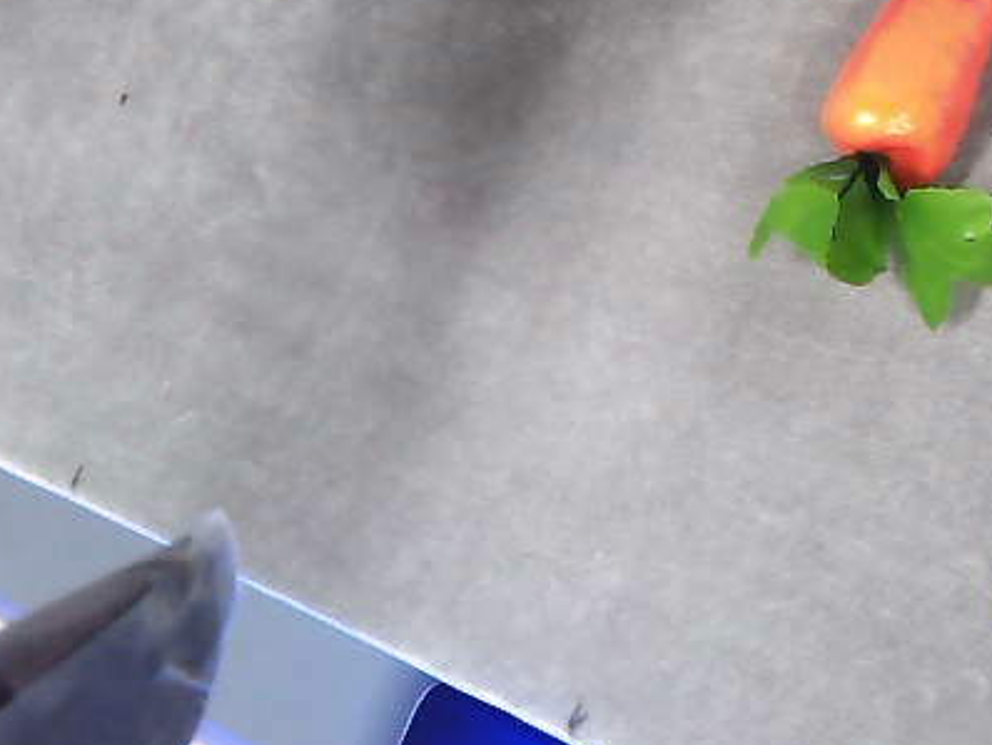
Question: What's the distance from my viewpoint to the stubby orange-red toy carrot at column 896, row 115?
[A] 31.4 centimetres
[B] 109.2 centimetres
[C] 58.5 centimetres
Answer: [A] 31.4 centimetres

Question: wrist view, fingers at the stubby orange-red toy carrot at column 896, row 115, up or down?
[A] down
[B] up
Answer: [B] up

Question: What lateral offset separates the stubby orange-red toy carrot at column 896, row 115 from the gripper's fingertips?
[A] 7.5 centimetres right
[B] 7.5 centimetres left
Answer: [A] 7.5 centimetres right

